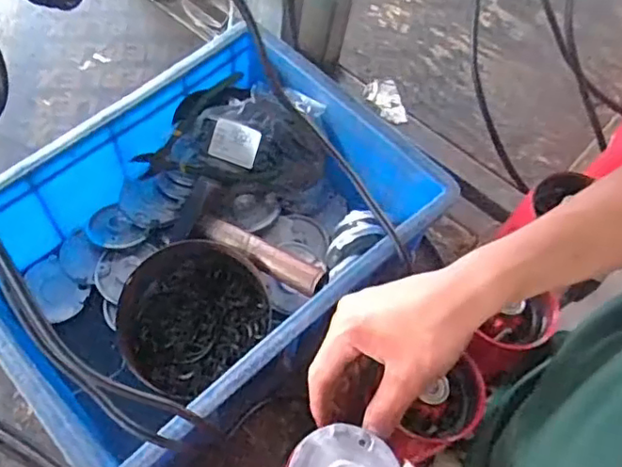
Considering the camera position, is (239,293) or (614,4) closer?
(239,293)

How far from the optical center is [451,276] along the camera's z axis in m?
0.409

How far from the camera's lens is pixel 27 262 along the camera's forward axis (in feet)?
2.042

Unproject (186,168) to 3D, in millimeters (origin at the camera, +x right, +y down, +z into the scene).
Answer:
(-133, -70, 624)

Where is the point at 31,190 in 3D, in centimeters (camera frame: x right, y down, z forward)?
(-27.4, -4.2, 55.1)

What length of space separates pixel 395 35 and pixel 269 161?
35.0 centimetres

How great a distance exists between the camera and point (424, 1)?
907 mm

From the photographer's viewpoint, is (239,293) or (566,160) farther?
(566,160)

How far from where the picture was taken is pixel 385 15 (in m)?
0.883

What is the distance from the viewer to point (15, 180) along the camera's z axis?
526mm

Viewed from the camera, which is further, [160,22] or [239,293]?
[160,22]

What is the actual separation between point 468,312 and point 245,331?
251 mm

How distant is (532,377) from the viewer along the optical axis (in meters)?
0.465

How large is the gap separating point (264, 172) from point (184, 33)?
32.0 centimetres

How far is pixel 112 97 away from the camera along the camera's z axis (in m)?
0.762

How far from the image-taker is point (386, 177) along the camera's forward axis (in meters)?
0.610

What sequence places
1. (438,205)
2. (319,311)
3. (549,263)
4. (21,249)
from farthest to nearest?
1. (21,249)
2. (438,205)
3. (319,311)
4. (549,263)

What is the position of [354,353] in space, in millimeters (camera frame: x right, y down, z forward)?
(29, 83, 416)

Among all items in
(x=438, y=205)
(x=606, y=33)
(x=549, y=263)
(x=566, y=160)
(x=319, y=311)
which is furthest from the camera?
(x=606, y=33)

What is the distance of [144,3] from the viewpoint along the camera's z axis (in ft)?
2.773

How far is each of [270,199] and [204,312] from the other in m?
0.146

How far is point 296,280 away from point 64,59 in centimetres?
47.7

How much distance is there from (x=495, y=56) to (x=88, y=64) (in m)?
0.563
